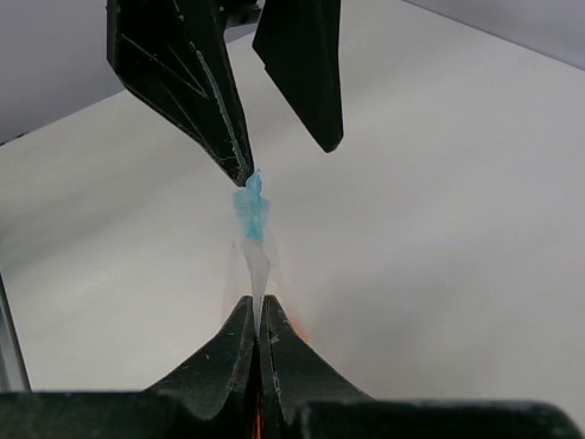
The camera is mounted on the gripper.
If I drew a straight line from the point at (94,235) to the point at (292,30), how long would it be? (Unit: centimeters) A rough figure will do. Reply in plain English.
Looks like 37 centimeters.
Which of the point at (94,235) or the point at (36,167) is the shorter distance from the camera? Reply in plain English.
The point at (94,235) is closer.
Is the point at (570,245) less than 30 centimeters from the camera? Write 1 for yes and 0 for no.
0
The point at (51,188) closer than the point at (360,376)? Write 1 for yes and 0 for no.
0
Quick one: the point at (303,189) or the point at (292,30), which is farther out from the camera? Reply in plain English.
I think the point at (303,189).
